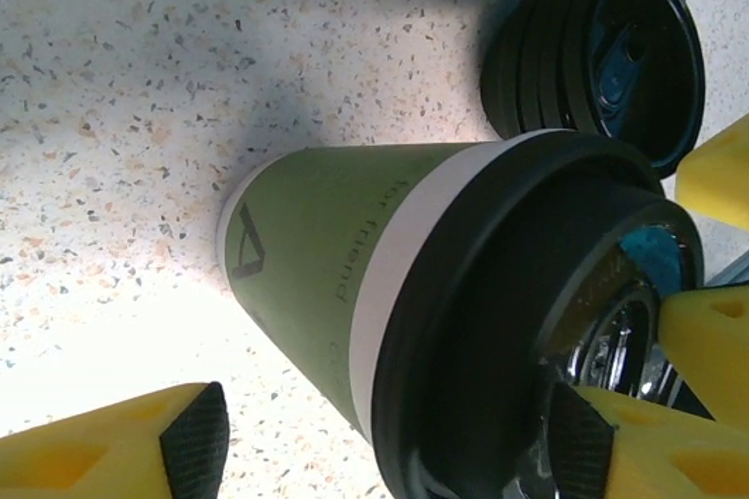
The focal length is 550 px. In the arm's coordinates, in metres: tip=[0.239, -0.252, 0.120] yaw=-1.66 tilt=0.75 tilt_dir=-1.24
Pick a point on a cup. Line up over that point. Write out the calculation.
Cup: at (338, 253)
Going straight down, the gripper lands at: (387, 412)
Offset right in the image ≈ 0.008 m, ignoring height (the point only appears left of the landing spot because of the viewpoint)
Offset up in the image ≈ 0.021 m
Image right, in the arm's axes = (cos(yaw), sin(yaw)) = (cos(-1.66), sin(-1.66)) = (-0.089, -0.996)
Image up, in the arm's axes = (-sin(yaw), cos(yaw)) = (0.996, -0.089)
Move = offset right × image right + offset up × image up = 0.008 × (-0.089, -0.996) + 0.021 × (0.996, -0.089) = (0.020, -0.010) m
Goal = tip + move = (0.239, -0.252) + (0.020, -0.010) = (0.259, -0.262) m
Length of the move = √(0.020² + (-0.010)²) = 0.022 m
Lined up to begin with (within 0.02 m)? 0.022 ≥ 0.02, so no
